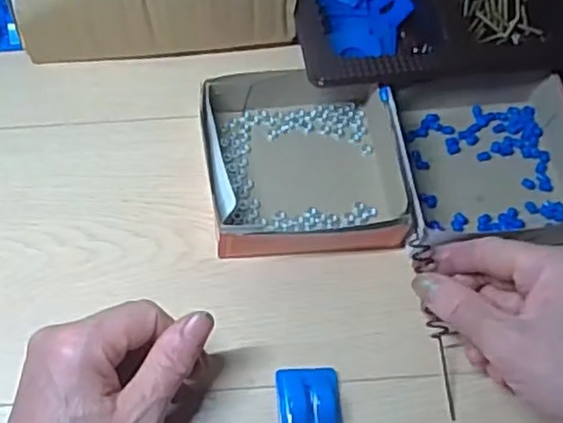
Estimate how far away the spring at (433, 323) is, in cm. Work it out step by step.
Edge pixels: (411, 239), (456, 419)
Actual size ≈ 10.7 cm
Size in pixels = √((456 - 411)² + (419 - 239)²) = 186 px
Focal length ≈ 670 px
Distance = focal length × actual size / size in pixels = 670 × 10.7 / 186 = 38.5 cm
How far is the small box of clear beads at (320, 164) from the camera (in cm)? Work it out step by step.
Edge pixels: (206, 163), (405, 163)
Actual size ≈ 13.2 cm
Size in pixels = 405 - 206 = 199 px
Distance = focal length × actual size / size in pixels = 670 × 13.2 / 199 = 44.4 cm
